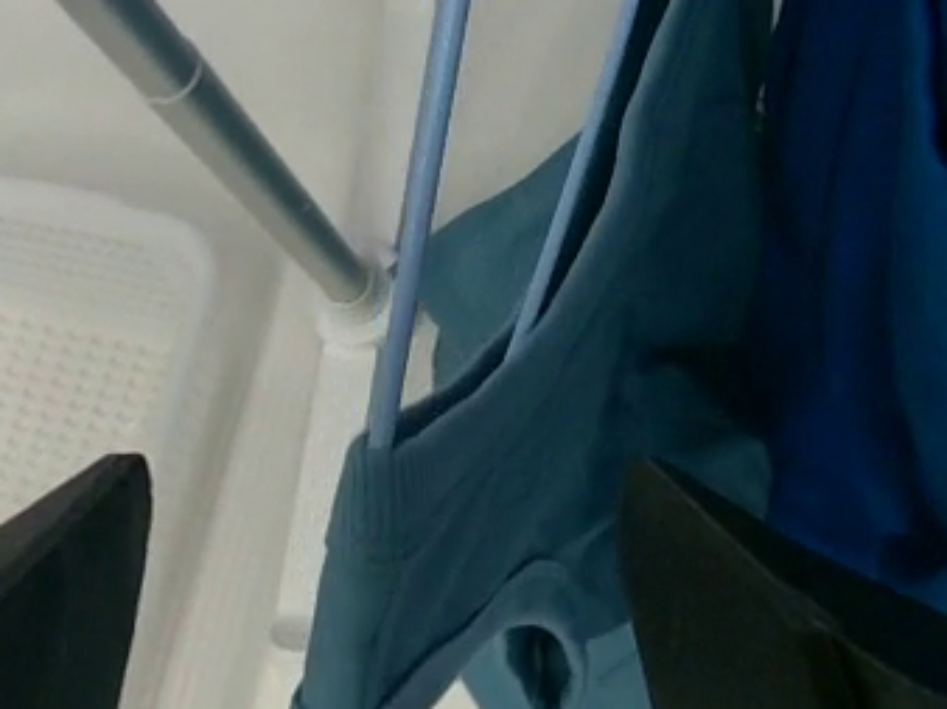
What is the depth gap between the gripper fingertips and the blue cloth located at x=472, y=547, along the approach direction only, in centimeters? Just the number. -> 2.8
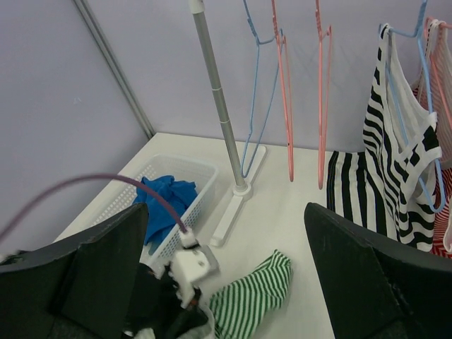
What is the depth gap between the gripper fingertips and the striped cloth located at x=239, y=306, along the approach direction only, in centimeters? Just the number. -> 6.0
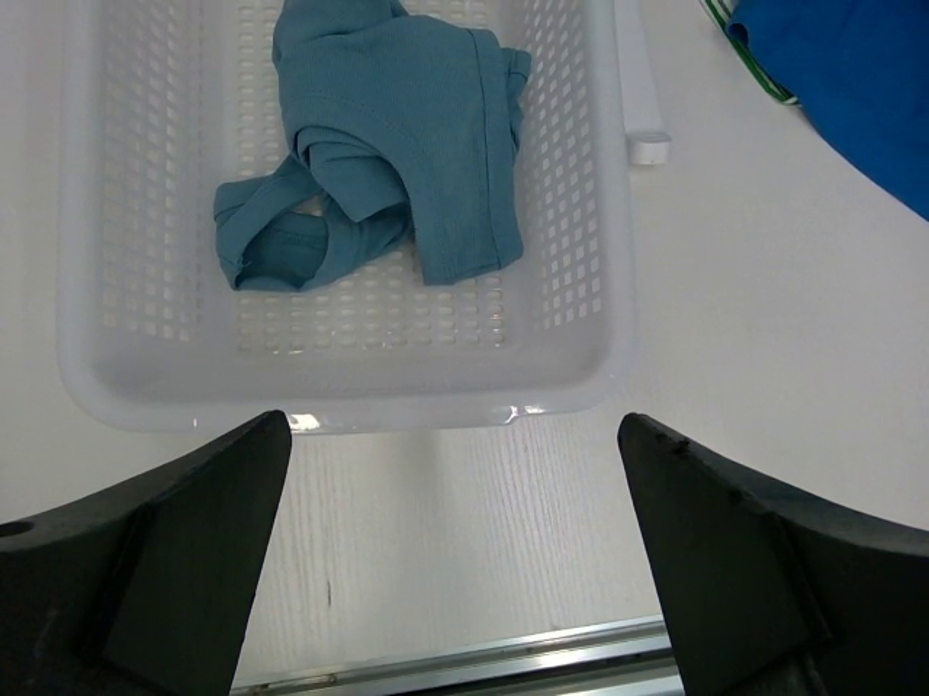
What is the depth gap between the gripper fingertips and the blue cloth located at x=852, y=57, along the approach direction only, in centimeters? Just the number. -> 34.4
